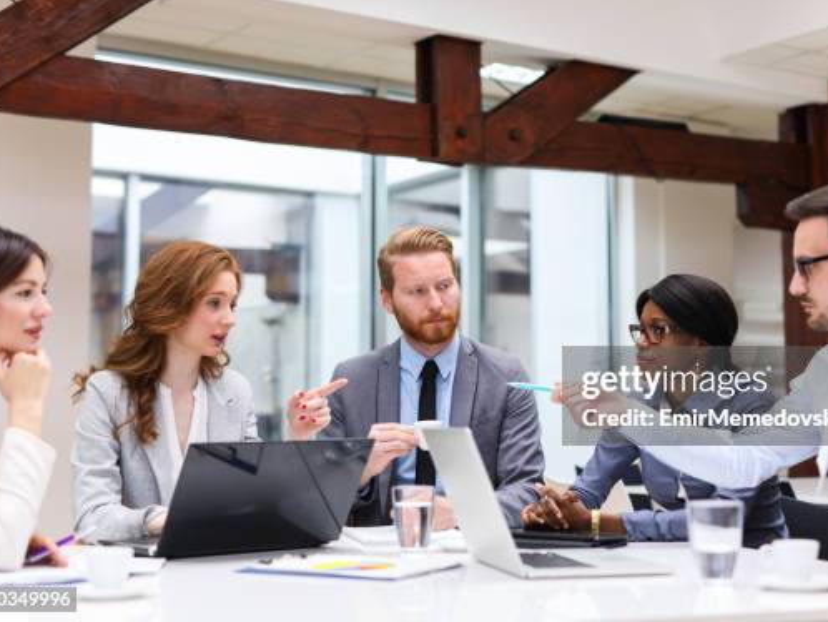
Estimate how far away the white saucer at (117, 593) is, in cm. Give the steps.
Edges: (77, 592), (157, 586)
Actual span ≈ 12.3 cm
Apparent span = √((157 − 77)² + (592 − 586)²) = 80 px
Focal length ≈ 1240 px
Distance from the camera = focal length × actual span / apparent span = 1240 × 12.3 / 80 = 190.7 cm
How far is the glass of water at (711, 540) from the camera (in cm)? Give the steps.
Edges: (715, 499), (715, 579)
Actual span ≈ 12.5 cm
Apparent span = 579 − 499 = 80 px
Distance from the camera = focal length × actual span / apparent span = 1240 × 12.5 / 80 = 193.8 cm
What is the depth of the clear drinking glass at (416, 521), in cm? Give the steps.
Edges: (413, 484), (413, 549)
Actual span ≈ 12.6 cm
Apparent span = 549 − 484 = 65 px
Distance from the camera = focal length × actual span / apparent span = 1240 × 12.6 / 65 = 240.4 cm
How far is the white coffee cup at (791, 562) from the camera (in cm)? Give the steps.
Edges: (764, 559), (818, 559)
Actual span ≈ 8.2 cm
Apparent span = 818 − 764 = 54 px
Distance from the camera = focal length × actual span / apparent span = 1240 × 8.2 / 54 = 188.3 cm
